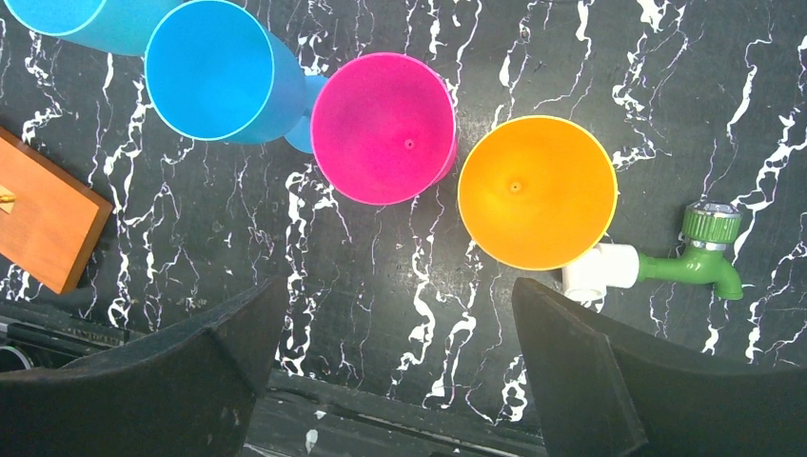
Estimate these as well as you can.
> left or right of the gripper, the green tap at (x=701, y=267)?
Right
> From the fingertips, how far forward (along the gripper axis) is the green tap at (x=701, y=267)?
4.4 inches
